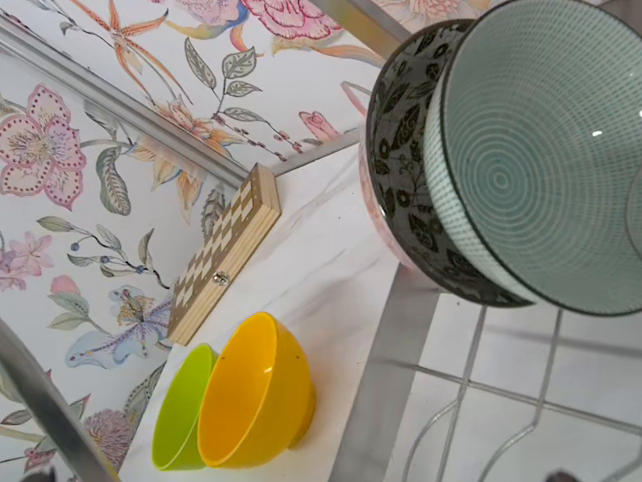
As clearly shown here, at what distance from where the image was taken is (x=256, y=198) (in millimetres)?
648

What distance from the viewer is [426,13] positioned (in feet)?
1.379

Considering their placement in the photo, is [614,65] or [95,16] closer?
[614,65]

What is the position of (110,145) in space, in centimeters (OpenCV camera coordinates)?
(-34.7, -14.7, 79.2)

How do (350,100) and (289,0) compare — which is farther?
(350,100)

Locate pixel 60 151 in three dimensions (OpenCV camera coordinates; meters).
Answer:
(-0.411, -0.133, 0.754)

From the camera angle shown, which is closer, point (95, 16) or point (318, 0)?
point (318, 0)

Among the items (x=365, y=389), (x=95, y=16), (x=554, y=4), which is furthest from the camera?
(x=95, y=16)

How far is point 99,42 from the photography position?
668mm

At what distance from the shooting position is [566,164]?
8.55 inches

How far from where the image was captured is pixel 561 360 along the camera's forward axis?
0.246m

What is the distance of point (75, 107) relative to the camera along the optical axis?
0.766 metres

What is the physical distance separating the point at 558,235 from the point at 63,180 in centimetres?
74.5

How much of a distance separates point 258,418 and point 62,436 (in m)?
0.172

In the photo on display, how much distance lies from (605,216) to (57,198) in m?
0.755

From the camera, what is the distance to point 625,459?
208mm

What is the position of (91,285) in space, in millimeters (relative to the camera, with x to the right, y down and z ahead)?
(-365, 64, 772)

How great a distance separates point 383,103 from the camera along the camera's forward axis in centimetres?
20.1

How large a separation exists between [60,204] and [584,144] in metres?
0.745

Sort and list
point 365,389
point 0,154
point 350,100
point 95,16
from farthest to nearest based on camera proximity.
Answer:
point 0,154
point 95,16
point 350,100
point 365,389

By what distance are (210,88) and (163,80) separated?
0.085 meters

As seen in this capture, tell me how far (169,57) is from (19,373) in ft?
1.798

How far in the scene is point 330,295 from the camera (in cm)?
44.7
